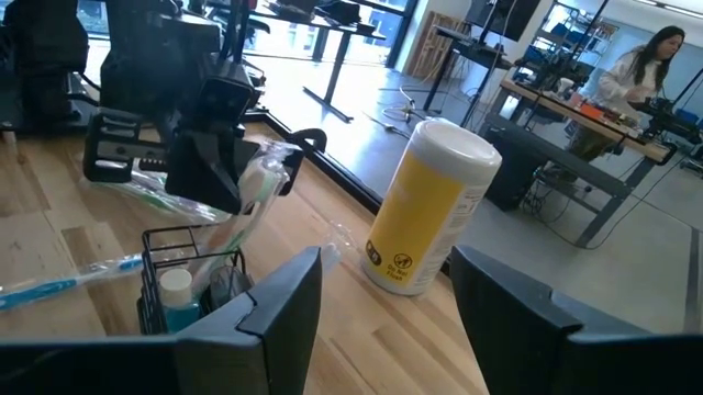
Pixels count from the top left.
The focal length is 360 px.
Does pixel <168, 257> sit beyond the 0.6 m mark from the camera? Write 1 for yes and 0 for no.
0
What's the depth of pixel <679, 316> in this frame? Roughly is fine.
around 2.3 m
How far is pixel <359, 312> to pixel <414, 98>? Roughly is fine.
around 4.0 m
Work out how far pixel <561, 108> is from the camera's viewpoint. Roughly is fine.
around 2.7 m
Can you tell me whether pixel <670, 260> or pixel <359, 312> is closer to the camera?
pixel <359, 312>
